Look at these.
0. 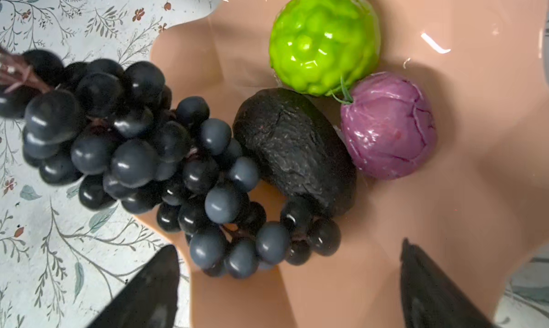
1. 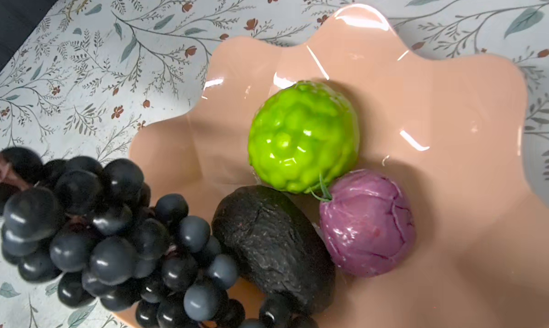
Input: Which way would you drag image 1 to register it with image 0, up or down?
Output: Up.
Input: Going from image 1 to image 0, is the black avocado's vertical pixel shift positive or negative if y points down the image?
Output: Negative.
